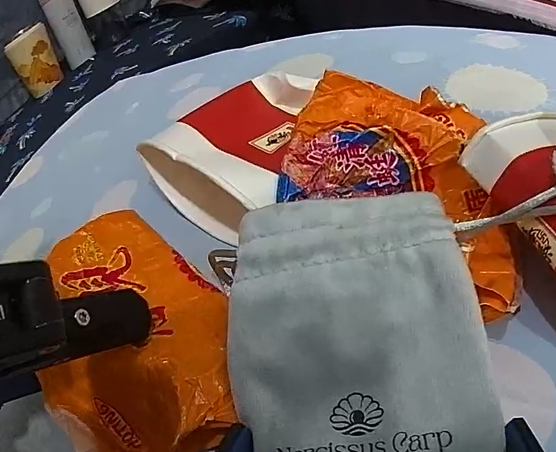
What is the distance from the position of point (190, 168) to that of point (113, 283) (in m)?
0.056

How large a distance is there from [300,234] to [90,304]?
69mm

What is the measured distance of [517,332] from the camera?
120 mm

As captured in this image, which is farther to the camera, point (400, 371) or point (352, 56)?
point (352, 56)

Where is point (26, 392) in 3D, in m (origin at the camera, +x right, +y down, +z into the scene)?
(-0.108, 0.059, 0.147)

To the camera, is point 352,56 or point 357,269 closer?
point 357,269

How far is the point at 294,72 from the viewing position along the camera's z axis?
29.9cm

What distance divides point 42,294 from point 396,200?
0.106 meters

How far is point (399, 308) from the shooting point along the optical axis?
4.34 inches

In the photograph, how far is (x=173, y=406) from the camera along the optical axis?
11.8 cm

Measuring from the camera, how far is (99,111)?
0.436m

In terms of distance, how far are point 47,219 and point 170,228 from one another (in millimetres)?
144

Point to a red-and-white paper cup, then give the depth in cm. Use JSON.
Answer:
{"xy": [216, 161], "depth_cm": 17.7}

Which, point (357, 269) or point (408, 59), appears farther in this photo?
point (408, 59)

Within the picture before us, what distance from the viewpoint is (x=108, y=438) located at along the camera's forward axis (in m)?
0.120

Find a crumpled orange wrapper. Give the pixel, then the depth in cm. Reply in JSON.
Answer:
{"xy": [369, 147], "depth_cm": 16.1}

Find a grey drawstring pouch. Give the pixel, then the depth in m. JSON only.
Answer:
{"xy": [362, 342], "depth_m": 0.109}

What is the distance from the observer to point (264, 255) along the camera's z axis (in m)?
0.133

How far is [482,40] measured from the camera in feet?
0.921

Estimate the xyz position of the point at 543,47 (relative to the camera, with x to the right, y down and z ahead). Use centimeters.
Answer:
(18.3, -14.6, 26.0)
